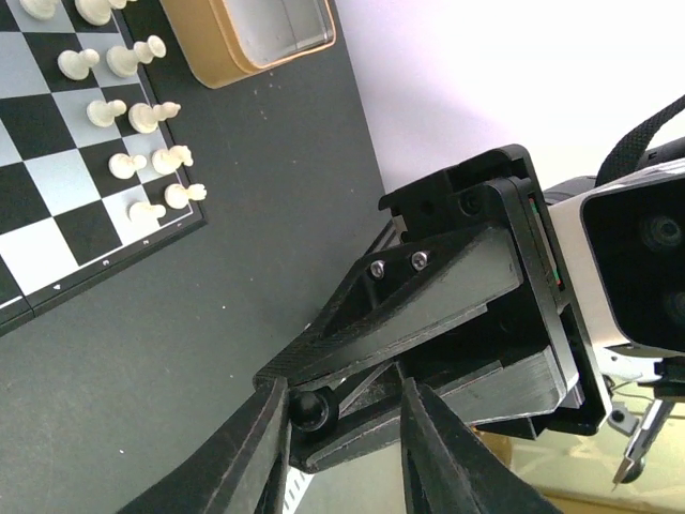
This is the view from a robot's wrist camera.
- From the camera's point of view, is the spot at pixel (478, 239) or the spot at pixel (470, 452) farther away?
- The spot at pixel (478, 239) is the farther one.
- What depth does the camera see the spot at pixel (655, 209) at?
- The camera is 0.09 meters from the spot at pixel (655, 209).
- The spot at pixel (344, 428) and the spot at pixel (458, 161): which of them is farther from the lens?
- The spot at pixel (458, 161).
